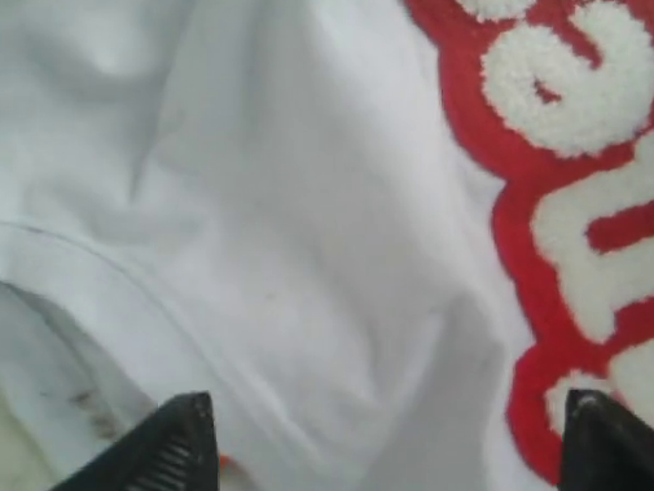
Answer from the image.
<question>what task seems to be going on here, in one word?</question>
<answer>folding</answer>
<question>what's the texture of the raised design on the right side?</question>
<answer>fuzzy, like terry or chenille</answer>
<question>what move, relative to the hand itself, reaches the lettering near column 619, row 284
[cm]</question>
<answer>Right by 6.6 centimeters, then up by 0.3 centimeters, then forward by 6.9 centimeters.</answer>
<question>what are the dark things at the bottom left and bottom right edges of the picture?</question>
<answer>they look like the black fingers of the gripper.</answer>
